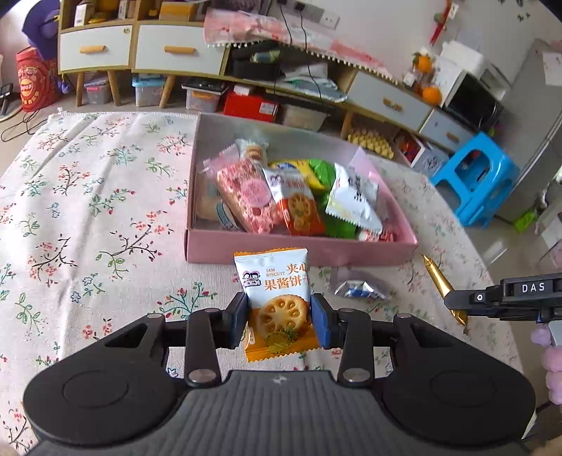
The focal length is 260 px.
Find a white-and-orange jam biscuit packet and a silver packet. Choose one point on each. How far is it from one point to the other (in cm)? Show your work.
White-and-orange jam biscuit packet: at (276, 298), depth ≈ 13.9 cm
Silver packet: at (357, 288), depth ≈ 24.3 cm
Gap across the image ≈ 8.0 cm
Depth gap = 24.3 − 13.9 = 10.4 cm
Straight-line distance = √(gap across the image² + depth gap²) = √(8.0² + 10.4²) = 13.1 cm
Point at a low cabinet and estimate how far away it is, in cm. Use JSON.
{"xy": [175, 52], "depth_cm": 75.6}
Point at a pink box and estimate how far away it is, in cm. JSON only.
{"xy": [246, 241], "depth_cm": 20.8}
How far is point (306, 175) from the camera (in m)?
0.283
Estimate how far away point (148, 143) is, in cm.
30.1
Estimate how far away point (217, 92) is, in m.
0.940
